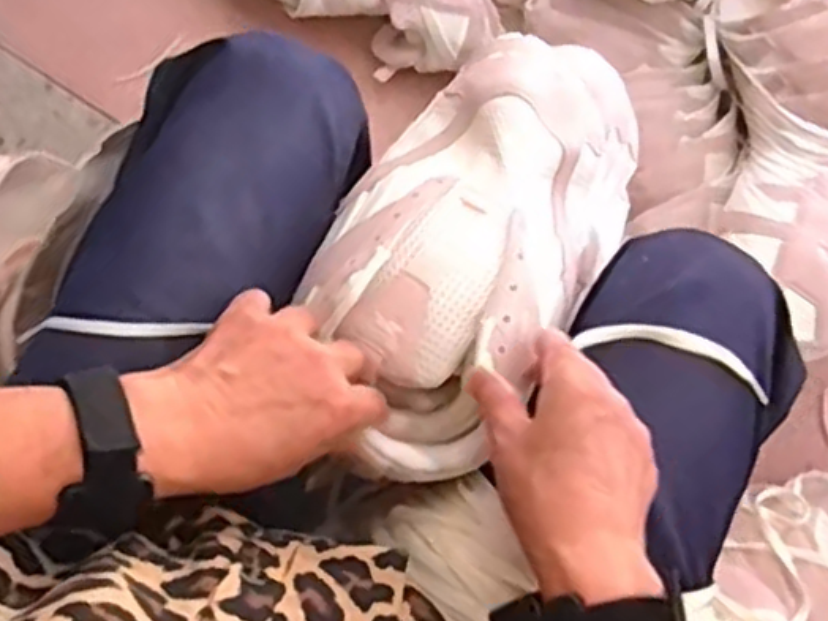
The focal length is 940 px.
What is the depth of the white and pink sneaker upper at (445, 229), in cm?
52.9
